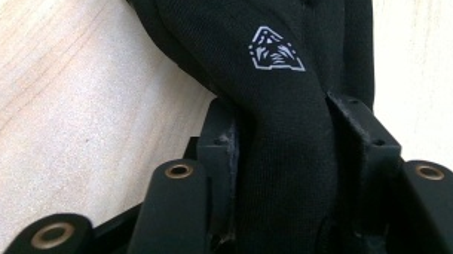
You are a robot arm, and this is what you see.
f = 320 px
distance from camera to the glove? Answer in a sentence. Answer: It's 8.0 cm away.
Do you know how wide the small white triangular logo is? Tell me briefly. Answer: About 1.2 cm.
Could you estimate how far the small white triangular logo is from the camera? Answer in a sentence. Answer: I'd estimate 8.8 cm.
